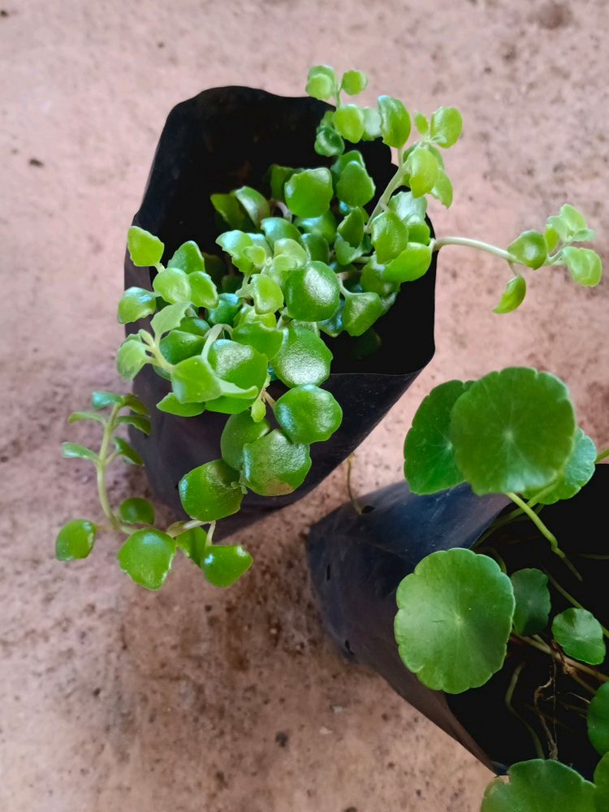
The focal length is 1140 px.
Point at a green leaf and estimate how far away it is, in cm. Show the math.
Pixel: (455, 619)
Edge pixels: (447, 691), (461, 550)
Span in the image = √((461 - 447)² + (691 - 550)²) = 142 px
Physical span ≈ 4.0 cm
Distance = focal length × physical span / span in the image = 1140 × 4.0 / 142 = 32.1 cm
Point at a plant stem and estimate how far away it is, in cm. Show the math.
Pixel: (472, 245)
Edge pixels: (434, 239), (515, 257)
Span in the image = √((515 - 434)² + (257 - 239)²) = 83 px
Physical span ≈ 2.5 cm
Distance = focal length × physical span / span in the image = 1140 × 2.5 / 83 = 34.3 cm
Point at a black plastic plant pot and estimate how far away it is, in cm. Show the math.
Pixel: (187, 213)
Edge pixels: (229, 87), (300, 496)
Span in the image = √((300 - 229)² + (496 - 87)²) = 415 px
Physical span ≈ 14.1 cm
Distance = focal length × physical span / span in the image = 1140 × 14.1 / 415 = 38.7 cm
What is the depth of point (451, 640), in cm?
32.2
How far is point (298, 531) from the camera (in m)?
0.501
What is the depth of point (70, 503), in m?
0.478
